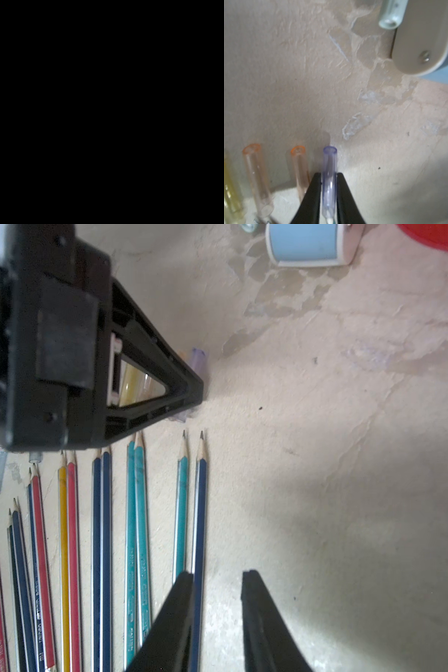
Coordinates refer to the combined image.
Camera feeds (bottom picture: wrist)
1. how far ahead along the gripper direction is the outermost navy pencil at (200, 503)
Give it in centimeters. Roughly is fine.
7 centimeters
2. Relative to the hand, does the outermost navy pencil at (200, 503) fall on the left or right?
left
